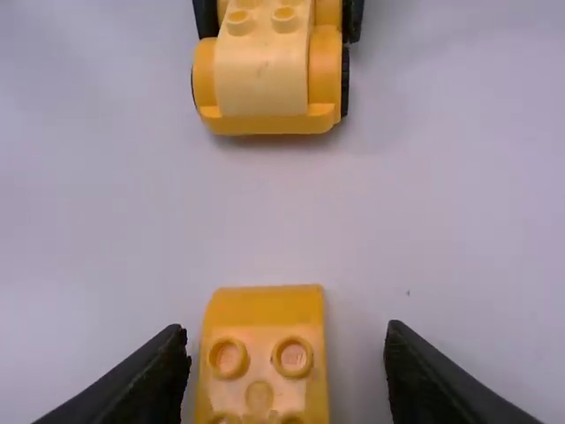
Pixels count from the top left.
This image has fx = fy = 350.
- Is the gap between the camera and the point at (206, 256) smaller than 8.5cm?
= No.
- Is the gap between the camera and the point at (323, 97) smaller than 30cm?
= Yes.
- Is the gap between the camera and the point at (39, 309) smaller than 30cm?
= Yes.
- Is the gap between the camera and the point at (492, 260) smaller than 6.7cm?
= No.
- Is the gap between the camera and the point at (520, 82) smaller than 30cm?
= Yes.
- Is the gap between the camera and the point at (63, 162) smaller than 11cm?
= No.
